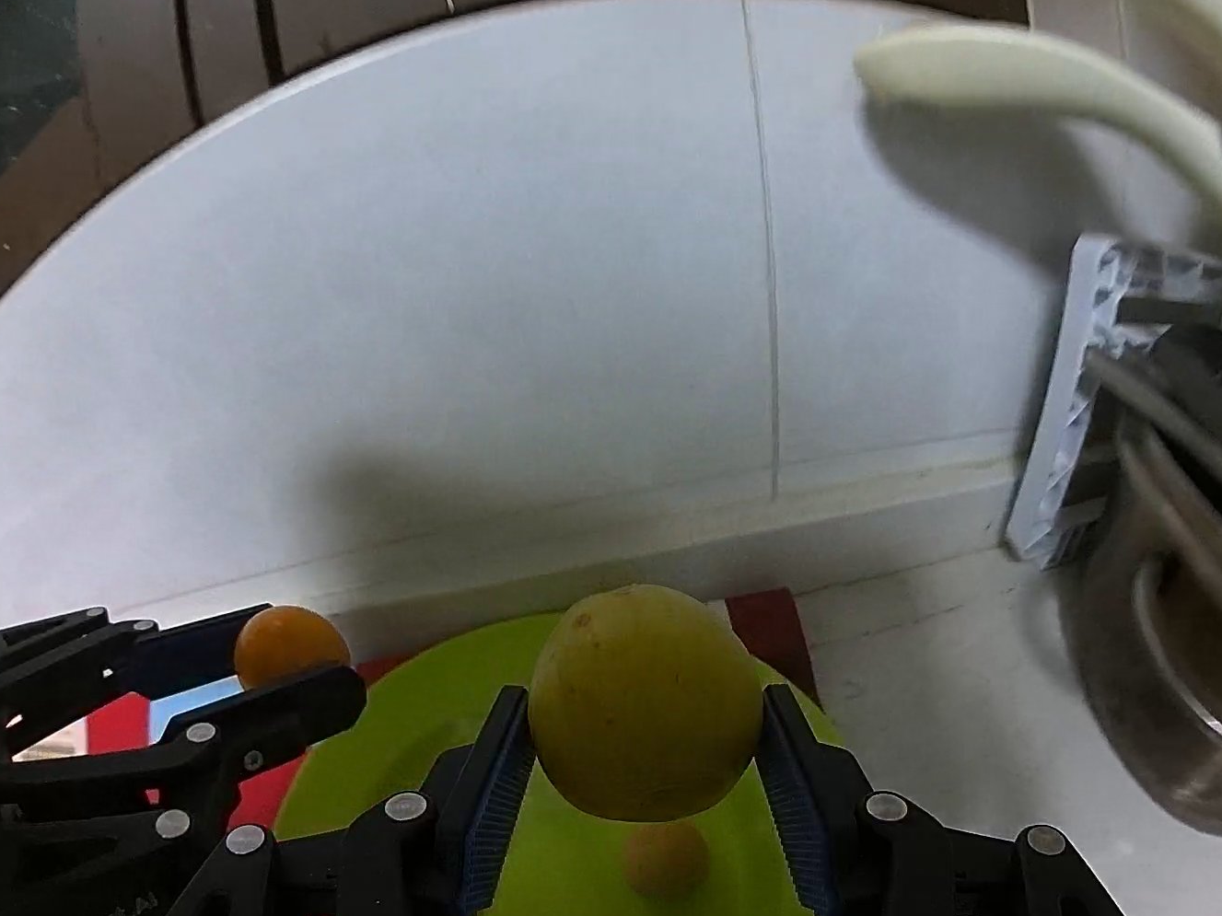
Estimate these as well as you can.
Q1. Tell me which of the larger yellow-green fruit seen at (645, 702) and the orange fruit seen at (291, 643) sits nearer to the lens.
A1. larger yellow-green fruit

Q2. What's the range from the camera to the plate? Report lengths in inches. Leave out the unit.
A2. 8.6

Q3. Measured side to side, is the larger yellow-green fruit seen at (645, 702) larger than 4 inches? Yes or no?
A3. No.

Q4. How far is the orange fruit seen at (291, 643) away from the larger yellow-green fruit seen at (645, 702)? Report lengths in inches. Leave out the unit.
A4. 4.1

